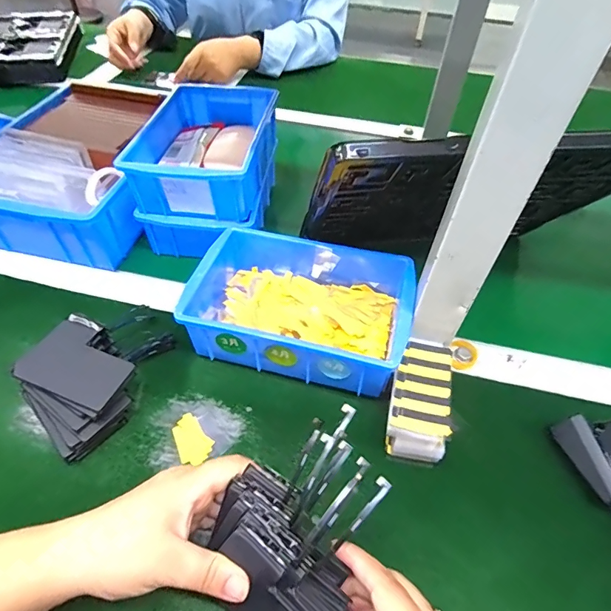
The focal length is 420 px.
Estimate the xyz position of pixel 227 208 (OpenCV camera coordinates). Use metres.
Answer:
(-0.081, -0.100, 0.430)

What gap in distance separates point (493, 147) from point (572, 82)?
4.5cm

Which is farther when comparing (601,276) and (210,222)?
(601,276)

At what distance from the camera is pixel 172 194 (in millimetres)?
427

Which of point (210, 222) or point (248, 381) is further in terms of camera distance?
point (210, 222)

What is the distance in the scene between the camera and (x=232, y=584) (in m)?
0.237

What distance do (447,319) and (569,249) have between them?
0.315 metres

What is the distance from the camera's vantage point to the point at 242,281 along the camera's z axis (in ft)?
1.470

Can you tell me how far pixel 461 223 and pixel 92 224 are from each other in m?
0.350

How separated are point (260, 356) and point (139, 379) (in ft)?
0.384

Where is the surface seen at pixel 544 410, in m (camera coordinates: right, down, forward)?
(0.214, 0.095, 0.374)

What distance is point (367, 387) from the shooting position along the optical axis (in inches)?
14.06

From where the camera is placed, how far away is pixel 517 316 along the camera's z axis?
0.595 meters

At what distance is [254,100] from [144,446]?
16.49 inches

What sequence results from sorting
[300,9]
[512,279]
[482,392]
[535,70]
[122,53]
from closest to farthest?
[535,70] < [482,392] < [512,279] < [122,53] < [300,9]

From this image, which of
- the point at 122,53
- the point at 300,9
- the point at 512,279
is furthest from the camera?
the point at 300,9

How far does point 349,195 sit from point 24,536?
0.322 m

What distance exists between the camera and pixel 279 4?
0.877 m

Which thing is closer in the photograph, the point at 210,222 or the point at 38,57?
the point at 210,222

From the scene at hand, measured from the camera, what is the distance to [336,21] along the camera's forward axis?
33.88 inches

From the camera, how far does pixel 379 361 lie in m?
0.334

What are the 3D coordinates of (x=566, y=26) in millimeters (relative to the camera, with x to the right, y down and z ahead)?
(121, -129, 192)

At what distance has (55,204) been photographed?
44.6cm
